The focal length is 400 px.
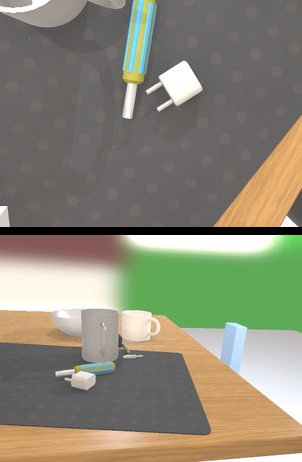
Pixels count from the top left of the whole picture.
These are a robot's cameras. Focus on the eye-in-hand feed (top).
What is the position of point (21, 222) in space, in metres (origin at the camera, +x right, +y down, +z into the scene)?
(-0.126, 0.106, 0.390)

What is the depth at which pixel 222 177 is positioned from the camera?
1.294 ft

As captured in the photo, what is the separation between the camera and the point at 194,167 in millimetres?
392

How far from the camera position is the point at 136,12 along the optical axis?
353mm

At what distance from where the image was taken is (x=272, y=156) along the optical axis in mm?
396

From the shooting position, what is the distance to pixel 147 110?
0.383m

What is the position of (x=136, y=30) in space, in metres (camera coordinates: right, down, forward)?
(-0.012, -0.073, 0.353)

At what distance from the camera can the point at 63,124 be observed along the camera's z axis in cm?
38.0

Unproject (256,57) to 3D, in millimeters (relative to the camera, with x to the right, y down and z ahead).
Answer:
(102, -54, 382)

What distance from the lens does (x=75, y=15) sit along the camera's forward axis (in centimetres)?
36.2

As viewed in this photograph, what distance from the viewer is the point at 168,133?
387 mm

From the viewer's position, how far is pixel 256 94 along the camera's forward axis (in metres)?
0.386
